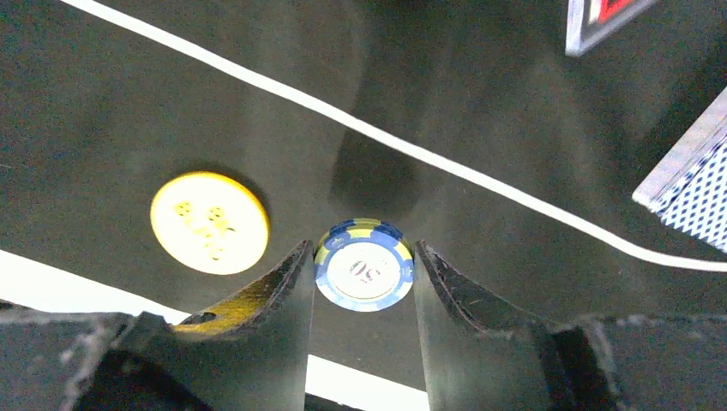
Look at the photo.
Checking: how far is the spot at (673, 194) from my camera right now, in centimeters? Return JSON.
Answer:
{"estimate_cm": 14.0}
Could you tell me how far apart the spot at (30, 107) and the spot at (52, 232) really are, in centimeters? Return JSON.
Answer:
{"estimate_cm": 6.1}
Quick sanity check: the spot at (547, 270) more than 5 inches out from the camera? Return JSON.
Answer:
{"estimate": true}
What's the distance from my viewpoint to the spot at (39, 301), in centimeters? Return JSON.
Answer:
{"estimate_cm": 19.5}
